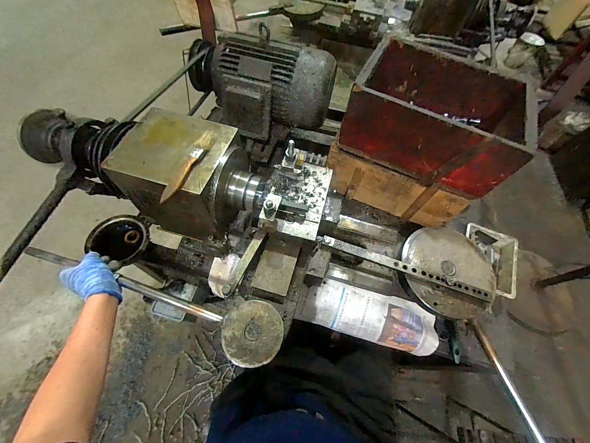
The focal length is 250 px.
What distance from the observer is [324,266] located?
505 mm

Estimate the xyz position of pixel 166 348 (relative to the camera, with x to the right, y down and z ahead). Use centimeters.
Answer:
(-60.6, 59.7, 118.9)

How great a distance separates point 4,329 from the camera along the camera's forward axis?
1.369m

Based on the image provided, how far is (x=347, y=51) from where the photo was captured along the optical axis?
1.367 metres

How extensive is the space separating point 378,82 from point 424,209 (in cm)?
36.0

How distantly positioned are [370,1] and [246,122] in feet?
2.656

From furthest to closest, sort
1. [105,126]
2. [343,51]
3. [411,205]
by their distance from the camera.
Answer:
[343,51] → [411,205] → [105,126]

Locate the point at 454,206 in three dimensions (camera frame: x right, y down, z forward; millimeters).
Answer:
(391, -36, 618)

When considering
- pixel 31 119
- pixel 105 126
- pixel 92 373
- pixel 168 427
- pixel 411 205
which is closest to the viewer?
pixel 92 373

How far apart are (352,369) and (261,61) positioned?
29.30 inches

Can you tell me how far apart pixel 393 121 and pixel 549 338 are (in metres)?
1.623

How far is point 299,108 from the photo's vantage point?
64.0 cm

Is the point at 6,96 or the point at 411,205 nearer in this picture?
the point at 411,205

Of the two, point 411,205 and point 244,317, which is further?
point 411,205

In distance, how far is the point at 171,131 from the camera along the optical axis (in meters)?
0.447

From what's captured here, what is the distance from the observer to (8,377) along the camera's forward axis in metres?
1.142

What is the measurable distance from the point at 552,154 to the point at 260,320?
2607 millimetres

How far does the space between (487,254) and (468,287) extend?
0.824 feet

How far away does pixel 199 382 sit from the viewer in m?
1.116

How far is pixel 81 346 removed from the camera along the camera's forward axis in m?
0.368

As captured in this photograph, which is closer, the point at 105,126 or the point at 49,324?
the point at 105,126

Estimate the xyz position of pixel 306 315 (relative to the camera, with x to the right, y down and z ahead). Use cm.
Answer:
(2.8, 22.1, 59.3)

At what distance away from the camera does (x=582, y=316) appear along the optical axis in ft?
4.532
